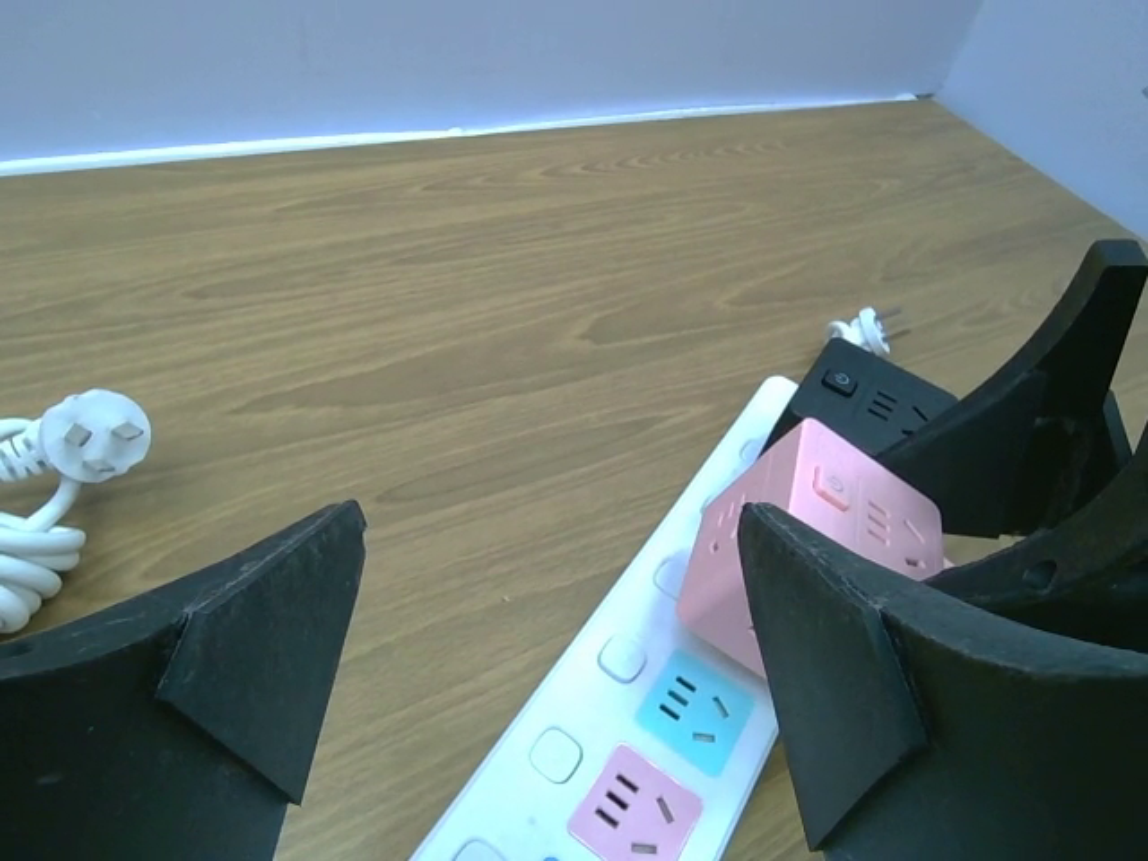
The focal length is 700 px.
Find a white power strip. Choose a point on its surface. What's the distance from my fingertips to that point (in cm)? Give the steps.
Where the fingertips would meet: pixel (551, 517), depth ≈ 14.9 cm
White power strip: pixel (639, 709), depth ≈ 24.3 cm
Forward = object depth - fingertip depth = 24.3 - 14.9 = 9.4 cm
Right of the fingertips ≈ 2.7 cm
Down from the fingertips ≈ 7.7 cm
Straight-line distance = √(forward² + right² + down²) = √(9.4² + 2.7² + 7.7²) = 12.4 cm
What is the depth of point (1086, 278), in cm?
19.3
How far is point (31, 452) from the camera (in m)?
0.25
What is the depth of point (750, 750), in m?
0.24
